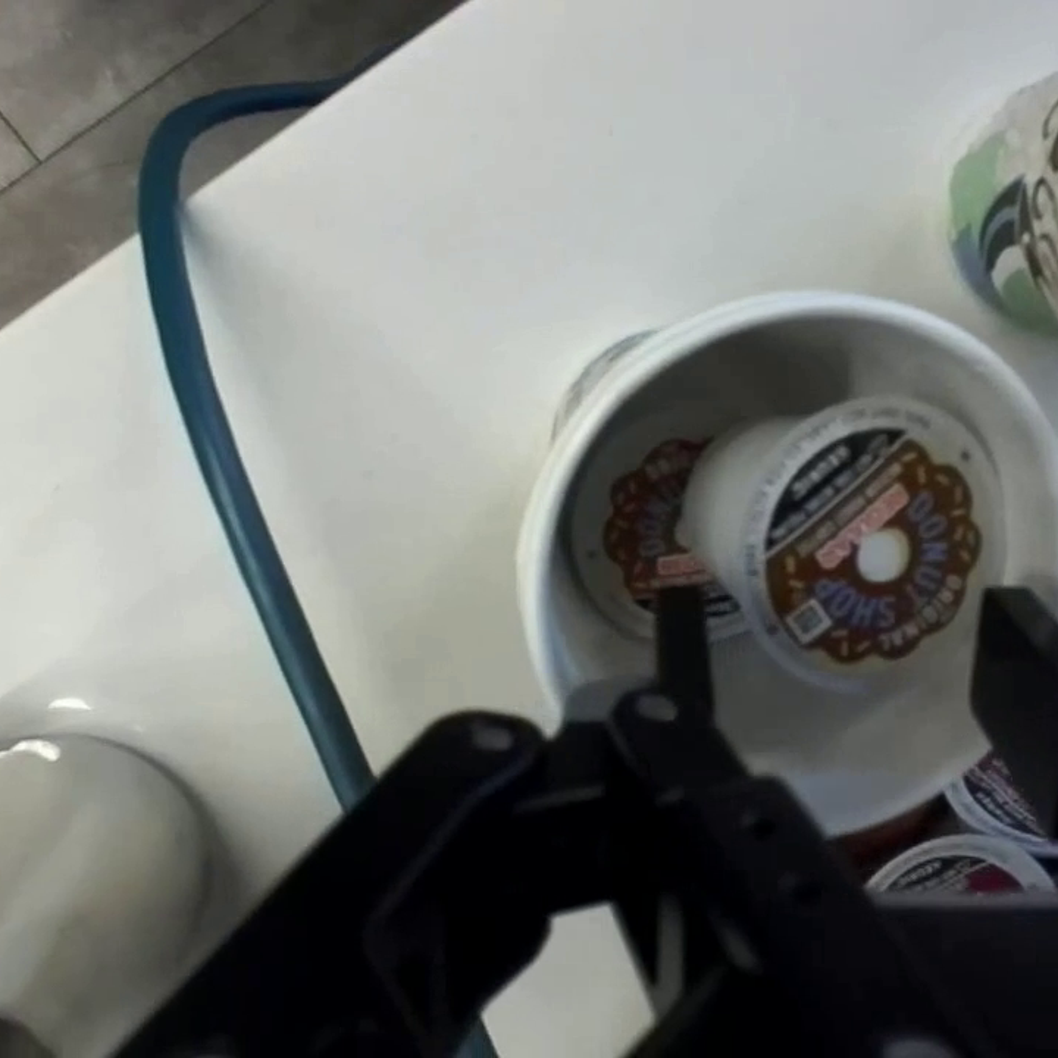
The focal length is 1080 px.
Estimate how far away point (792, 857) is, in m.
0.093
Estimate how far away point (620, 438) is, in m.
0.212
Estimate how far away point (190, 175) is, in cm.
27.3
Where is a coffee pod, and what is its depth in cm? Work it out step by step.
Location: (842, 504)
Edge pixels: (741, 610), (973, 435)
Size in pixels = sqrt((973 - 741)^2 + (610 - 435)^2) = 291 px
True size: about 4.9 cm
Depth = focal length * true size / size in pixels = 1080 * 4.9 / 291 = 18.2 cm
